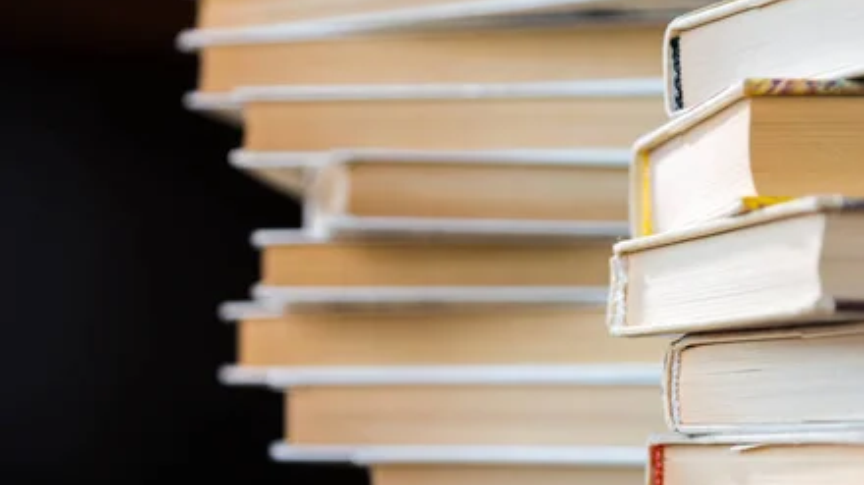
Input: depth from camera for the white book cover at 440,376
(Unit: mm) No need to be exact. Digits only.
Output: 866
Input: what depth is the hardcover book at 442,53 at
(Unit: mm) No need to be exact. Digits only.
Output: 880
